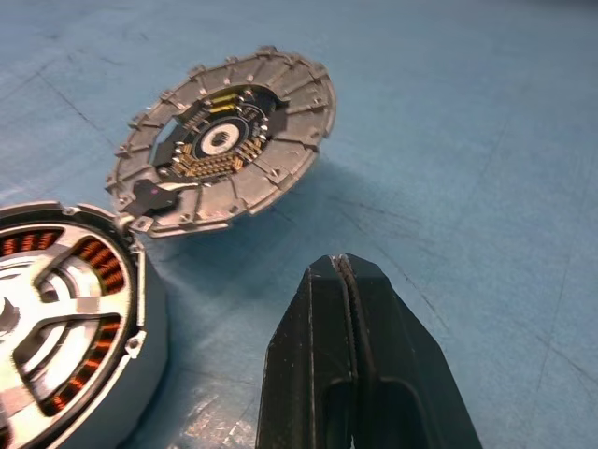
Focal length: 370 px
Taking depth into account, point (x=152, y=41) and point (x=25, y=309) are 24.4 centimetres apart.
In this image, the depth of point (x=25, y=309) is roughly 11.6 centimetres.
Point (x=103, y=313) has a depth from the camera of 11.5 centimetres.
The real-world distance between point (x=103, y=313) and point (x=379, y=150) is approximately 15.2 centimetres.
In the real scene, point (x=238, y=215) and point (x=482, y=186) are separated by 12.9 centimetres, point to point.
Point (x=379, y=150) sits 20.0 centimetres from the camera.
